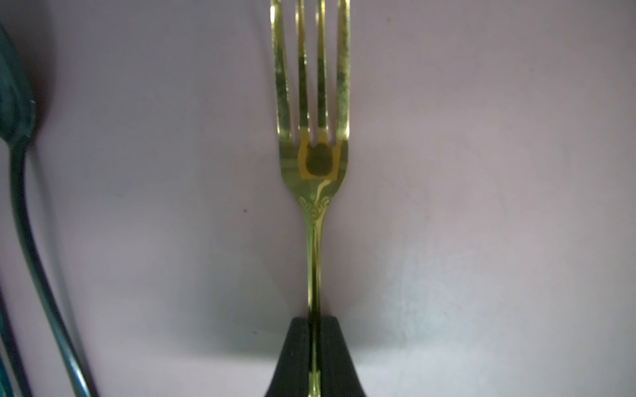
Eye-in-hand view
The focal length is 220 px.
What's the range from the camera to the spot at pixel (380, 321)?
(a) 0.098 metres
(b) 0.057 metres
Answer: (a)
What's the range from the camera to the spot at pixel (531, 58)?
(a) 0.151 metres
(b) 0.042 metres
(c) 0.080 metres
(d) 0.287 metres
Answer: (c)
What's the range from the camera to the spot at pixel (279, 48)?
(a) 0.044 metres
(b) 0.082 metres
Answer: (b)
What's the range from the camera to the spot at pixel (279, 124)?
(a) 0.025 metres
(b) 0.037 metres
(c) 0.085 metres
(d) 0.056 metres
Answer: (c)
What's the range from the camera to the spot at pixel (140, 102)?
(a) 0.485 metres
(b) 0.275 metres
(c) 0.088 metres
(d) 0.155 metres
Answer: (c)
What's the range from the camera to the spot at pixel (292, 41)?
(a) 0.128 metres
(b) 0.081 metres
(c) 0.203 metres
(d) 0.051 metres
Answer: (b)
